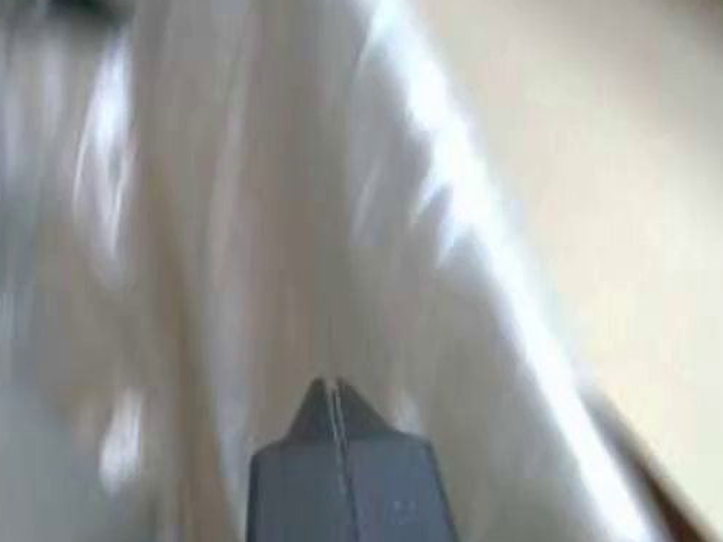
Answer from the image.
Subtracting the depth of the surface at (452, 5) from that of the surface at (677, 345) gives -66 mm.
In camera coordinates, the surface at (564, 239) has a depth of 407 mm.
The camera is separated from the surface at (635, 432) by 389 mm.
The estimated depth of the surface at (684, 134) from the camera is 360 mm.
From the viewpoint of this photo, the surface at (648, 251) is 377 mm away.
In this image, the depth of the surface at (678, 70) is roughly 359 mm.
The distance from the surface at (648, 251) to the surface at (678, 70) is 66 mm.
